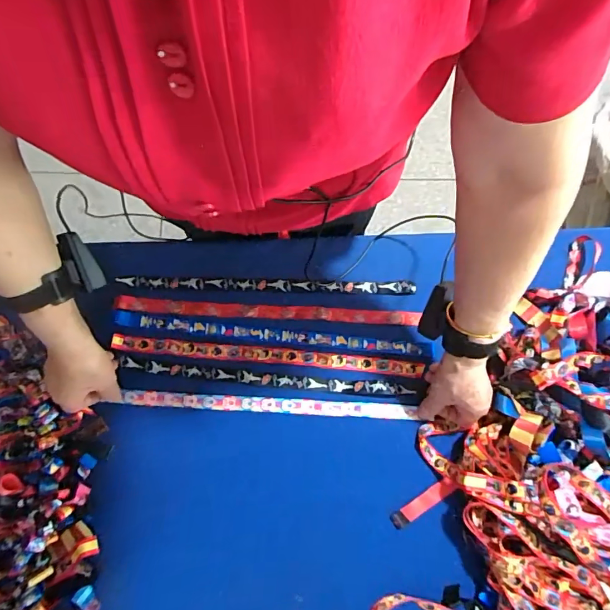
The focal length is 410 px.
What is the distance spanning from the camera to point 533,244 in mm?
344

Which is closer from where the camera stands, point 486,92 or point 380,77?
point 380,77

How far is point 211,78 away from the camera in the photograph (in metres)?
0.179

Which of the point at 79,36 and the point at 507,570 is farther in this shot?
the point at 507,570

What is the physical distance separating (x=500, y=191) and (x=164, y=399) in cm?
49.0

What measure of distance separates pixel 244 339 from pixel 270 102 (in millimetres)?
442

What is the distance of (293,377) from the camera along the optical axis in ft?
1.920

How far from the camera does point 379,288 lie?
0.618 metres

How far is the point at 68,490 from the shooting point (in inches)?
20.57

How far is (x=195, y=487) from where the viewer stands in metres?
0.630

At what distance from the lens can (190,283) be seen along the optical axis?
2.030ft

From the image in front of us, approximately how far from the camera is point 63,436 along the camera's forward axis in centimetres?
53.7

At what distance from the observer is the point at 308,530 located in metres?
0.644

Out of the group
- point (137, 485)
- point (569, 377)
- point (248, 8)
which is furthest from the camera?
point (137, 485)

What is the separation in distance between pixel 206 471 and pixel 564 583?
0.489 meters

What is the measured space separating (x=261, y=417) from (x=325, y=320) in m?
0.230

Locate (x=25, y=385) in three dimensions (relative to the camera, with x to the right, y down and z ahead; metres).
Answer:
(-0.380, 0.110, 0.559)

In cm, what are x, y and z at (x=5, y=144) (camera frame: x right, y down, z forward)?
(-26.4, -14.1, 36.1)

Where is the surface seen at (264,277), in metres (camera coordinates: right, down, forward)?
(-0.063, -0.042, 0.628)

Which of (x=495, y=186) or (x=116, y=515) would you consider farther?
(x=116, y=515)

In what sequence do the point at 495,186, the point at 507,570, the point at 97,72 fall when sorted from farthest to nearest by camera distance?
the point at 507,570 → the point at 495,186 → the point at 97,72

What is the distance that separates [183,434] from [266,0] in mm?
610

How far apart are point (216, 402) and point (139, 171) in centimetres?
40.5
